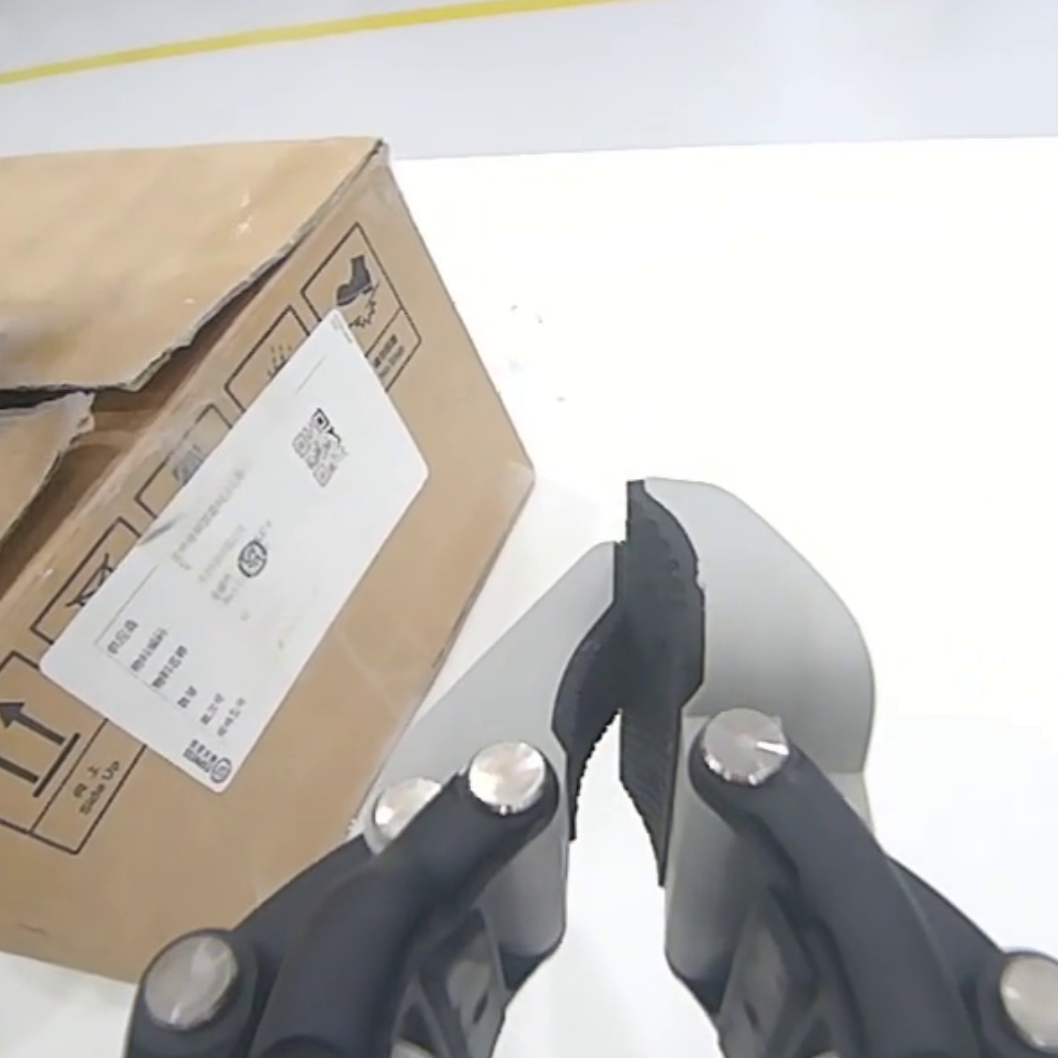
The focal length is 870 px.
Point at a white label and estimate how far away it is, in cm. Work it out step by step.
Position in the image: (209, 618)
Edge pixels: (127, 732), (381, 384)
Size in the image = √((381 - 127)² + (732 - 384)²) = 431 px
True size ≈ 12.6 cm
Depth = focal length × true size / size in the image = 870 × 12.6 / 431 = 25.4 cm
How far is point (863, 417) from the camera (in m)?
0.367
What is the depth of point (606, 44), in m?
1.900
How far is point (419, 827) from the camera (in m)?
0.081
